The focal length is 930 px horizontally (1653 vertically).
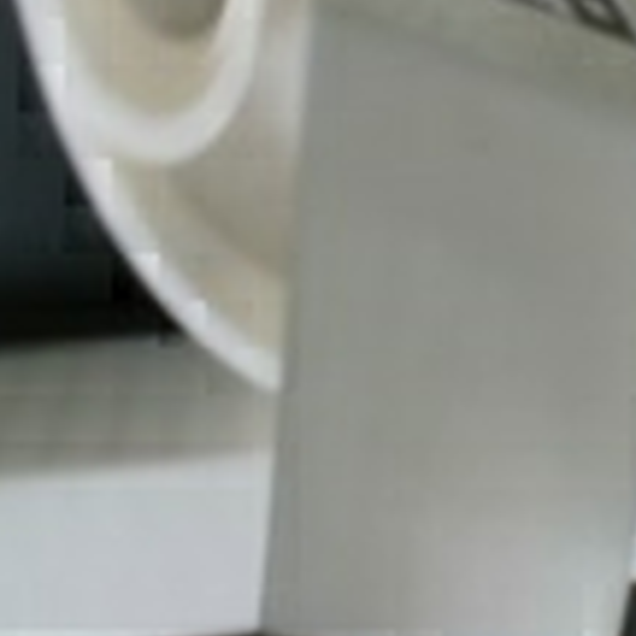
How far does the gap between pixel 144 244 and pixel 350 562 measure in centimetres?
7.3

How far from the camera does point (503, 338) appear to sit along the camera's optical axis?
0.083 metres

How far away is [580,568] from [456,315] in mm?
20

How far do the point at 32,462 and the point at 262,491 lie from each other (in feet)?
0.127

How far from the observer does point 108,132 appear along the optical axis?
0.147 m

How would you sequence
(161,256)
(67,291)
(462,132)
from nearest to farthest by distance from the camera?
(462,132), (161,256), (67,291)

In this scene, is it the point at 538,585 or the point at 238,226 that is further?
the point at 238,226

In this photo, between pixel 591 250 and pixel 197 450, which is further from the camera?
pixel 197 450

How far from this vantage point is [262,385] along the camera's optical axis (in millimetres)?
172

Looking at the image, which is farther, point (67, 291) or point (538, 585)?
point (67, 291)

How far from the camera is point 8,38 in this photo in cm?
17.5

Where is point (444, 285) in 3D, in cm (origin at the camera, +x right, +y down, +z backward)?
(1.1, -0.2, -8.2)

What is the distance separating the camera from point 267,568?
8.8 centimetres

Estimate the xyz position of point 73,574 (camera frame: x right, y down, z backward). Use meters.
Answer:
(-0.041, 0.025, -0.166)

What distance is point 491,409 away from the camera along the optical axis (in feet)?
0.276

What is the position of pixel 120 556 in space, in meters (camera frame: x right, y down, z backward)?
(-0.033, 0.023, -0.165)

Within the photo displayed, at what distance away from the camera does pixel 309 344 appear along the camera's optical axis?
8.4 cm

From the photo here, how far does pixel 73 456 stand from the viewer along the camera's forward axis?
0.546 feet

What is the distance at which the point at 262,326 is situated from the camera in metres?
0.159

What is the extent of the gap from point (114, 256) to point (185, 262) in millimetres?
33

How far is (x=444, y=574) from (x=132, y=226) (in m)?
0.078

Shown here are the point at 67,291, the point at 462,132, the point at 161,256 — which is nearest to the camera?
the point at 462,132
